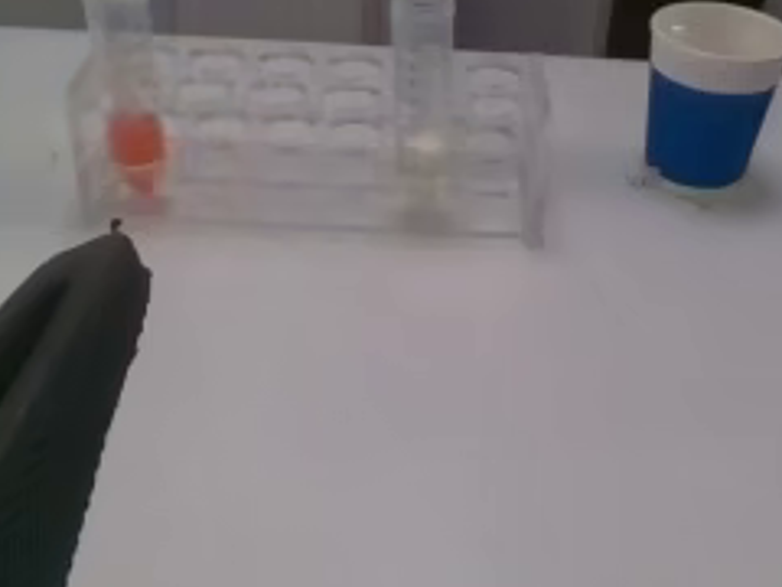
How wide is the blue paper cup @ (721, 44) from the gripper's point of view?
[a] 124 mm
[b] 63 mm
Answer:
b
What's the end-to-end length of the blue paper cup @ (721, 44)?
[a] 61 mm
[b] 105 mm
Answer:
b
